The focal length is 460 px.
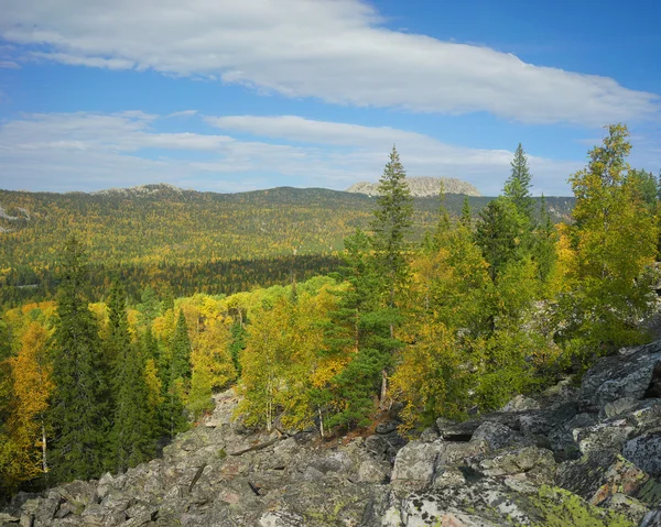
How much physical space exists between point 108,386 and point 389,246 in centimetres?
2803

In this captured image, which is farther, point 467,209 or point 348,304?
point 467,209

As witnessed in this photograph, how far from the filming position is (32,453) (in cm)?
3534

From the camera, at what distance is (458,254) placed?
28.5m

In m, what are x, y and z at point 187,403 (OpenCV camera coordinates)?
(-18.10, 17.75, 57.94)

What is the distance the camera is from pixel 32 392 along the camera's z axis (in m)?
35.3

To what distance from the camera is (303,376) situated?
37156mm

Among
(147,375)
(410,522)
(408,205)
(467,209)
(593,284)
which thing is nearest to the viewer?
(410,522)

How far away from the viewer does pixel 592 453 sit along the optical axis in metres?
9.26

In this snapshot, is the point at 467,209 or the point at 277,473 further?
the point at 467,209

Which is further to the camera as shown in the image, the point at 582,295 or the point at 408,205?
the point at 408,205

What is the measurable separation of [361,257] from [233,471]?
17.9 meters

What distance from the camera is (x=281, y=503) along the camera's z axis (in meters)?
15.7

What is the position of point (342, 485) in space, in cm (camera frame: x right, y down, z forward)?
(48, 925, 1897)

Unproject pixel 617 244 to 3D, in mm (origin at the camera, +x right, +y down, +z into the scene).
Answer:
(13897, -907, 22109)

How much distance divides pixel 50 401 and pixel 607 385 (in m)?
41.1

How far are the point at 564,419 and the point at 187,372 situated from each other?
199ft

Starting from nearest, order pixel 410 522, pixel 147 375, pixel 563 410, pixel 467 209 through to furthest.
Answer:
pixel 410 522, pixel 563 410, pixel 147 375, pixel 467 209

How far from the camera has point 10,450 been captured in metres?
31.7

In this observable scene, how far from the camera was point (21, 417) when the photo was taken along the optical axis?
35375 millimetres

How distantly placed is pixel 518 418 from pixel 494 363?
801 centimetres

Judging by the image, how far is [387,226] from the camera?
38.2 metres

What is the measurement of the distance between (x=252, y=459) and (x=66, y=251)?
22055 mm
